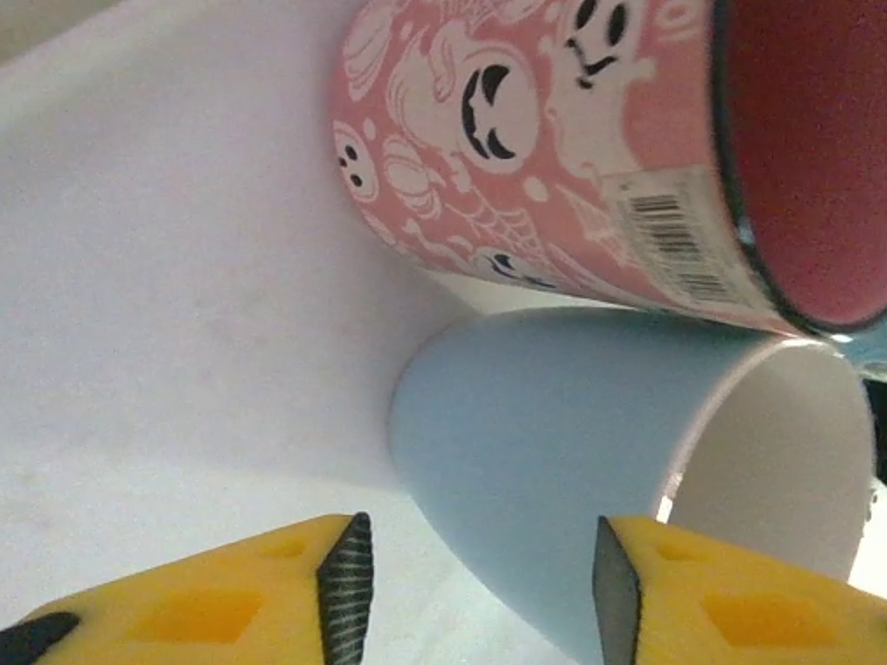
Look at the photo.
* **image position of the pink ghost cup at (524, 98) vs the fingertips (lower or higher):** higher
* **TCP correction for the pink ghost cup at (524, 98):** 0.006m right, then 0.046m up
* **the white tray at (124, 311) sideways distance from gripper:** 0.081m left
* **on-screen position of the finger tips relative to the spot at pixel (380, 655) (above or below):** above
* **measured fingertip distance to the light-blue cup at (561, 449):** 0.041m
